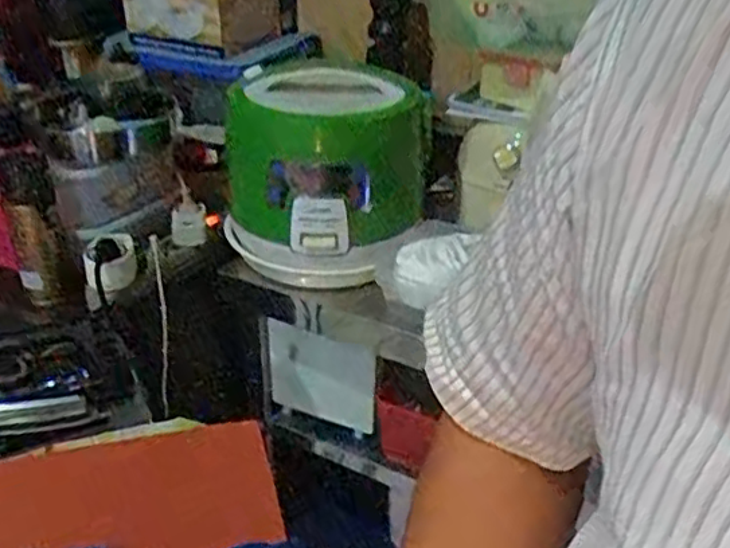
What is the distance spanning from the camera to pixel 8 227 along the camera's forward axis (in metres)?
0.931

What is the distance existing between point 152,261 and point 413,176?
0.380 metres

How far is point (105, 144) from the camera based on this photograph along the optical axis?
97.9 cm

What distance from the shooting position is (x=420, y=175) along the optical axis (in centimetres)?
110.0

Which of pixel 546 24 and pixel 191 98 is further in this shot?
pixel 191 98

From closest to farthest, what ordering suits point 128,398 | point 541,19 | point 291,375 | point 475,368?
point 475,368 < point 128,398 < point 541,19 < point 291,375

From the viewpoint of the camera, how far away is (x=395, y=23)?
1168 mm

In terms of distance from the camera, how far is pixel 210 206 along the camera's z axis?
1.129 m

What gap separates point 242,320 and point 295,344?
0.330ft

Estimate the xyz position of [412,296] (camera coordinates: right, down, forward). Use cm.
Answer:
(5.9, 2.8, 96.3)

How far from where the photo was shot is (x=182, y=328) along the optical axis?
1021 mm

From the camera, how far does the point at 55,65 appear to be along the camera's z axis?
3.365 feet

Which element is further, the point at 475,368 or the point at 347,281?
the point at 347,281

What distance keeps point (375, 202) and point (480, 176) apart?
6.58 inches

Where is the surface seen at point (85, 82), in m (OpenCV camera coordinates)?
(-0.398, -0.272, 1.092)

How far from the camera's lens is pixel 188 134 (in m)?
1.221

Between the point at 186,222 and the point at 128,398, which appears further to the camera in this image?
the point at 186,222

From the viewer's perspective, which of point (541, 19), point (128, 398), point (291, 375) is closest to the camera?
point (128, 398)

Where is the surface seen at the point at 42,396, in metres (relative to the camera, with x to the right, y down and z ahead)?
(-0.348, 0.133, 0.829)

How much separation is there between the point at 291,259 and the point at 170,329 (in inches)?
7.34

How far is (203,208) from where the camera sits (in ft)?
3.686

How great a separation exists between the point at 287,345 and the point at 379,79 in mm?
406

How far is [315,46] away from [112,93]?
1.399 ft
